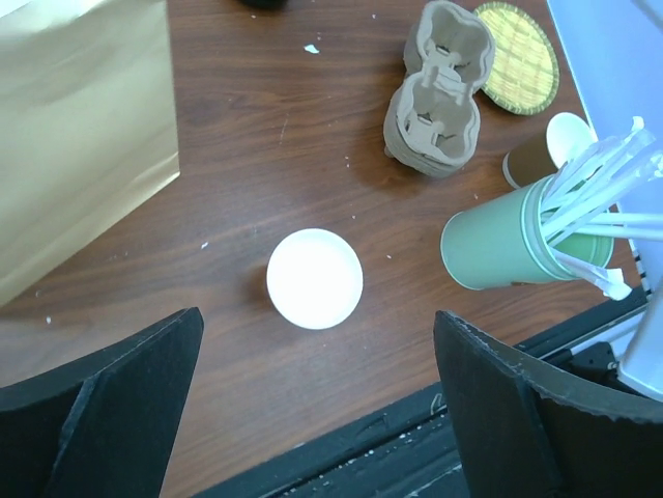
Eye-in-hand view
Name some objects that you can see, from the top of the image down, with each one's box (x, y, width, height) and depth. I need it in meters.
brown paper bag: [0, 0, 179, 304]; 0.238 m
yellow woven coaster: [474, 2, 85, 113]; 0.616 m
brown paper cup: [502, 112, 94, 77]; 0.506 m
green cup: [440, 176, 174, 113]; 0.425 m
wrapped plastic straw: [590, 213, 73, 15]; 0.411 m
wrapped plastic straw: [575, 225, 88, 17]; 0.413 m
white round lid: [266, 228, 97, 102]; 0.358 m
wrapped plastic straw: [552, 249, 80, 52]; 0.323 m

